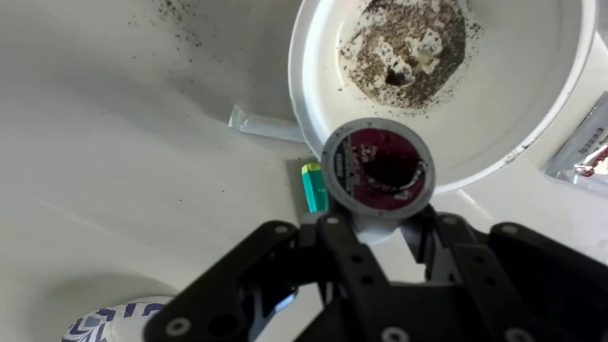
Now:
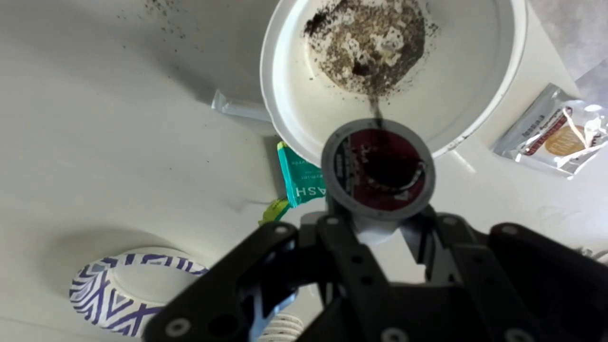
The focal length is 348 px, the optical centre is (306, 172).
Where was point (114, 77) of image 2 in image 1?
[122, 92]
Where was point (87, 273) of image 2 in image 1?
[79, 329]
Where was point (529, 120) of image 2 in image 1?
[585, 135]
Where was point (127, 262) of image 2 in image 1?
[126, 314]
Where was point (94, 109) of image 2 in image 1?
[97, 131]
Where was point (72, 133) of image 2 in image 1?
[71, 160]
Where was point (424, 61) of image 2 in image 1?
[465, 68]
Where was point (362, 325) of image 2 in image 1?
on the gripper
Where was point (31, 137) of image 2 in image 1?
[26, 165]
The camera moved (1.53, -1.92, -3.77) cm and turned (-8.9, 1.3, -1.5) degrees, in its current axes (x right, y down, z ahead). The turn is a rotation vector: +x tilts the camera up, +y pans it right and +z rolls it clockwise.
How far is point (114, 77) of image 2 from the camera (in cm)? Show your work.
Match in image 1: (122, 92)
Lens distortion: small
Without the rotation = (122, 92) rotated by (8.9, -1.3, 1.5) degrees = (105, 26)
Disparity in y = 26 - 77 = -51 px
Pixels from centre = 26 - 172 = -146 px
Depth = (focal length · move down - pixels from centre · move ahead) / disparity = (348 · (-1.92) - (-146) · (-3.77)) / (-51) = (-668.16 - 550.42) / (-51) = -1218.58 / (-51) = 23.9 cm
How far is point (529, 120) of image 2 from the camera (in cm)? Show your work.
Match in image 1: (585, 135)
Lens distortion: small
Without the rotation = (585, 135) rotated by (8.9, -1.3, 1.5) degrees = (581, 88)
Disparity in x = 581 - 529 = 52 px
Pixels from centre = 581 - 306 = 275 px
Depth = (focal length · move right - pixels from centre · move ahead) / disparity = (348 · 1.53 - 275 · (-3.77)) / 52 = (532.44 - (-1036.75)) / 52 = 1569.19 / 52 = 30.2 cm
